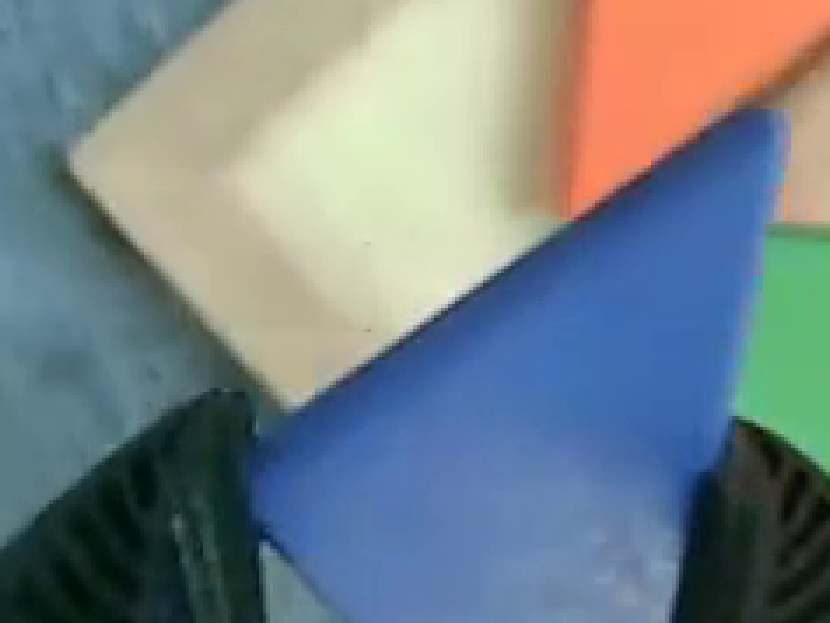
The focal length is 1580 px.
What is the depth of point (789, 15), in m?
0.139
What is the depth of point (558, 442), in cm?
11.3
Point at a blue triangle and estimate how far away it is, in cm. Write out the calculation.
Location: (478, 498)
Edges: (291, 416), (692, 503)
Span in pixels = √((692 − 291)² + (503 − 416)²) = 410 px
Real span ≈ 3.0 cm
Depth = focal length × real span ÷ span in pixels = 1580 × 3.0 ÷ 410 = 11.6 cm
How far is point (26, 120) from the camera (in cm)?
14.8
